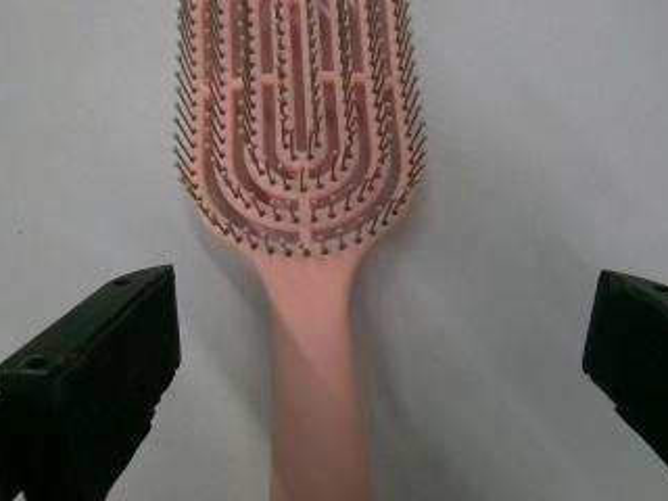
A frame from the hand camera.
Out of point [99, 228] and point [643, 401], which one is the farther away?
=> point [99, 228]
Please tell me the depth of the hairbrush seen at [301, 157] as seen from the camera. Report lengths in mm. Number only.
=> 132
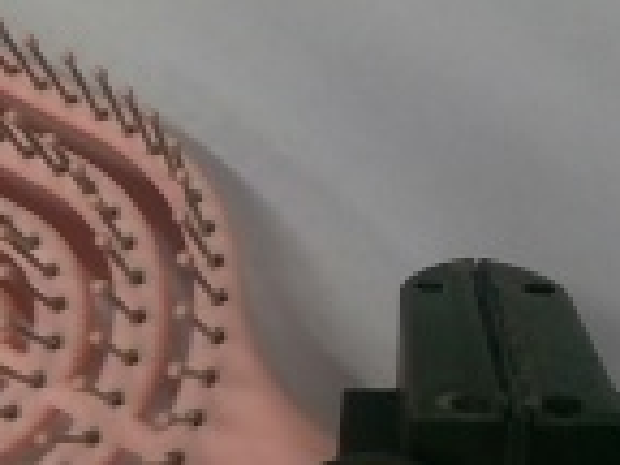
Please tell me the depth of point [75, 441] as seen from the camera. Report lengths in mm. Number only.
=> 126
